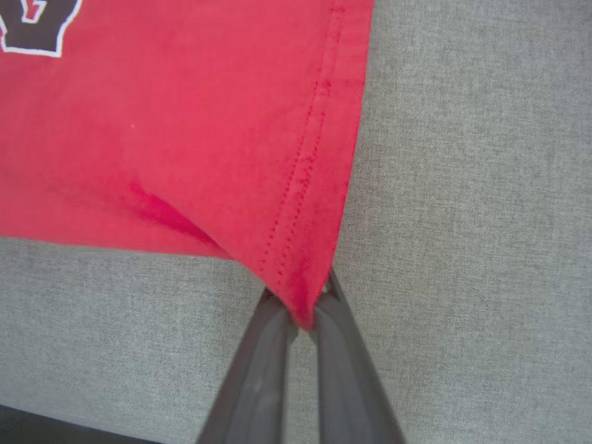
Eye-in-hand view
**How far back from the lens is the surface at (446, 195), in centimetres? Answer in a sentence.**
It's roughly 12.5cm from the lens.

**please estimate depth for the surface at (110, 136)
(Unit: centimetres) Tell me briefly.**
Somewhere near 13.2cm.

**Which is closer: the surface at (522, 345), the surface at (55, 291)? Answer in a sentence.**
The closer one is the surface at (522, 345).

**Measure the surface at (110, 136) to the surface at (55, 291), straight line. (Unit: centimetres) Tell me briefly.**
Straight line: 7.7cm.

